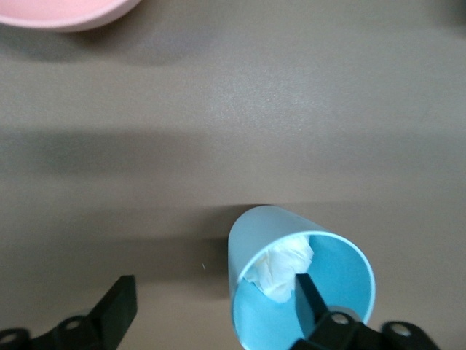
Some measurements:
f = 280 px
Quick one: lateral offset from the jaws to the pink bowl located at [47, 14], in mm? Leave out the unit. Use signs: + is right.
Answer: -87
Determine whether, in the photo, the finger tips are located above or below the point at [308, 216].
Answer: below
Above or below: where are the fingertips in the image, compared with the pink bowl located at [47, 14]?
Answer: below
